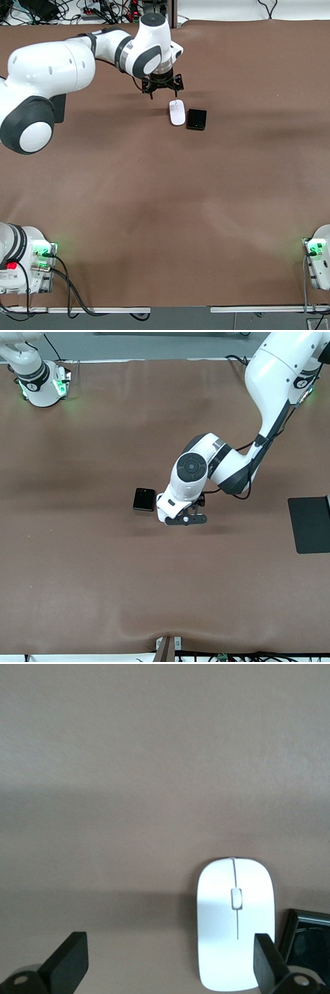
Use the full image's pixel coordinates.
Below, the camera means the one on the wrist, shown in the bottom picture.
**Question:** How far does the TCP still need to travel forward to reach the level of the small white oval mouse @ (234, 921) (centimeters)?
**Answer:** 3.9cm

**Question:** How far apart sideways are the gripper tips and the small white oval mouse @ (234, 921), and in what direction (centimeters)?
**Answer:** 4.3cm right

